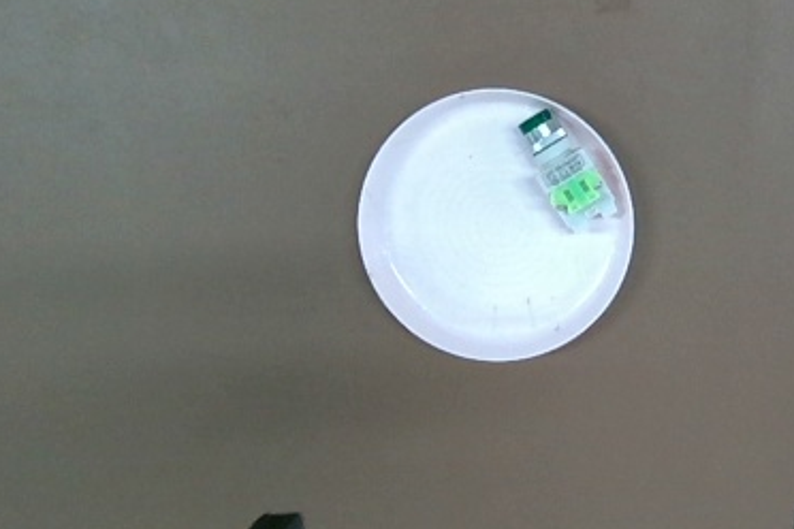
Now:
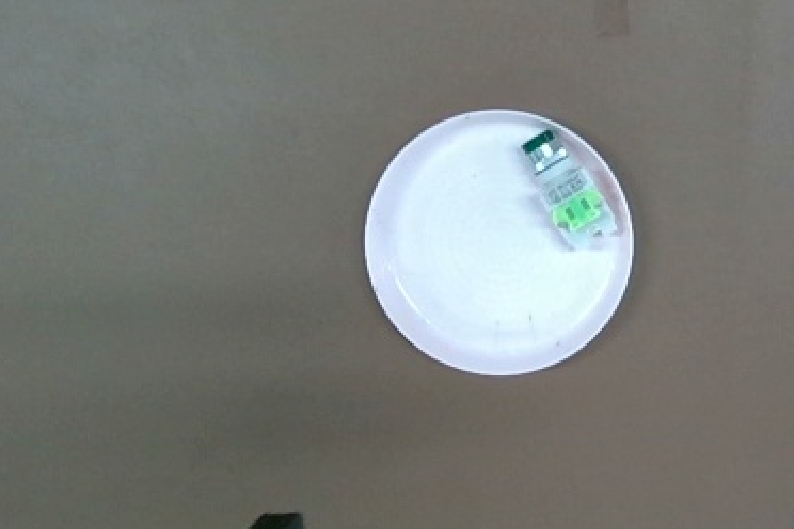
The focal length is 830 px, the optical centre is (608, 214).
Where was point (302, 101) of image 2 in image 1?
[291, 80]
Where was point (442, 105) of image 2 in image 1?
[437, 84]
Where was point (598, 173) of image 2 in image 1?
[598, 154]
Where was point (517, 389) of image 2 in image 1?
[515, 375]
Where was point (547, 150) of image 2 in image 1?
[545, 130]
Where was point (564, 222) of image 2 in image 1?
[563, 205]
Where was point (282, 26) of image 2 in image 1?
[270, 2]
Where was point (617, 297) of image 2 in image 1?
[618, 281]
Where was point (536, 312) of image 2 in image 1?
[535, 296]
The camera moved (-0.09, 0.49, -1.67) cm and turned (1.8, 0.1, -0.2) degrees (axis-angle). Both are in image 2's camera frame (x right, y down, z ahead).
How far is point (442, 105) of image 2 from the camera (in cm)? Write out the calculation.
Same point in image 1: (437, 84)
Lens distortion: small
With the camera's turn undone = (437, 84) rotated by (-1.8, -0.1, 0.2) degrees = (437, 110)
Parallax in x = 437 - 442 = -5 px, too small to triangulate
Estimated depth: about 57.9 cm
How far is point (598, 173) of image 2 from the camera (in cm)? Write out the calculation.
Same point in image 1: (598, 154)
Lens distortion: small
With the camera's turn undone = (598, 154) rotated by (-1.8, -0.1, 0.2) degrees = (597, 180)
Parallax in y = 180 - 173 = 7 px, too small to triangulate
Estimated depth: about 57.0 cm
